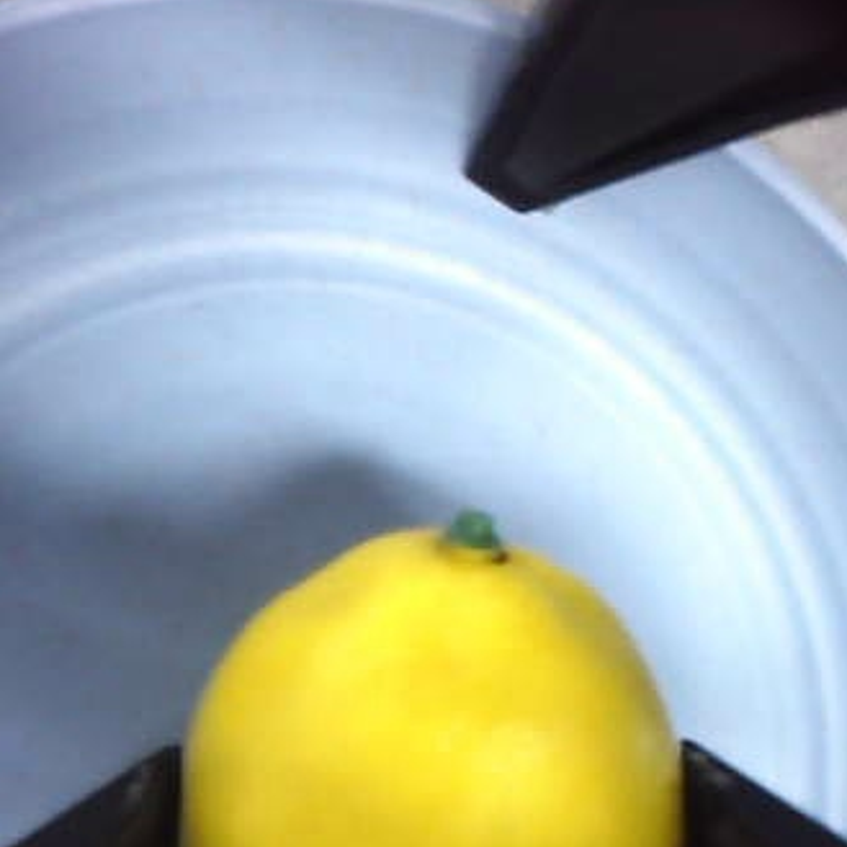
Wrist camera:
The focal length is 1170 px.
To get the tool pointing straight at the plate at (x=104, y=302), which way do I go and by how much?
A. left: 0.05m / down: 0.04m B. left: 0.05m / up: 0.04m C. right: 0.05m / up: 0.04m D. right: 0.05m / down: 0.04m
B
Project the fingertip-to-plate vector onto the approach axis: how long is it?
A. 0.12m B. 0.07m
B
Is the lemon within a radius of 0.055m around the gripper fingertips?
A. Yes B. No
A
